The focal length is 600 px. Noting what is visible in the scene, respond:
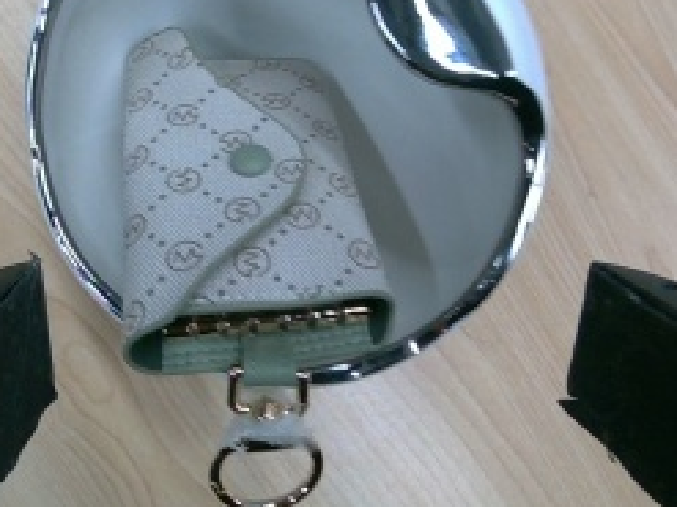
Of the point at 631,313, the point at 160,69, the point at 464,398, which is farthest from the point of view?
the point at 464,398

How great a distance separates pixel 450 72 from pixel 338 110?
0.221 feet

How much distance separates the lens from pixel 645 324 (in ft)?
0.278

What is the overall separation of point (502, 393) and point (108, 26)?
0.201 metres

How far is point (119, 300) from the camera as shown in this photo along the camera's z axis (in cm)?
14.5

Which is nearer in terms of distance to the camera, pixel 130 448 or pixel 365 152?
pixel 365 152

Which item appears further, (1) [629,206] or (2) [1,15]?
(1) [629,206]

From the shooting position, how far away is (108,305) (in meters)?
0.144

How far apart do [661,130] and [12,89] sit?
27.5 centimetres

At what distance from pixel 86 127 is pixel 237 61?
2.19 inches

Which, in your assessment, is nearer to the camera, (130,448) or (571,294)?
(130,448)

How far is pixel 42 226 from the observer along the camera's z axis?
0.206 metres

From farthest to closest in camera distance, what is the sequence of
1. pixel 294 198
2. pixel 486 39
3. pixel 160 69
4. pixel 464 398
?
pixel 464 398
pixel 160 69
pixel 294 198
pixel 486 39

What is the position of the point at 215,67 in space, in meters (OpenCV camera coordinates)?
(-0.038, -0.058, 0.180)

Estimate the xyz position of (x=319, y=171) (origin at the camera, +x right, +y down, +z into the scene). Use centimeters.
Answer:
(-0.6, -2.2, 15.7)

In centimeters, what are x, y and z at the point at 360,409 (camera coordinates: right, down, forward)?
(0.8, 6.1, 23.5)

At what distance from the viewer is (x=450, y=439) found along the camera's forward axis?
24.5 centimetres

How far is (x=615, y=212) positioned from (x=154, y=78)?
205mm

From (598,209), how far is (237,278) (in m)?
0.194

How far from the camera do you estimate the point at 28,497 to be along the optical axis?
0.198m

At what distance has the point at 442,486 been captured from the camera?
9.54 inches

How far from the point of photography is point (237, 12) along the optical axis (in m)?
0.191

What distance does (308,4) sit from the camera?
0.185m
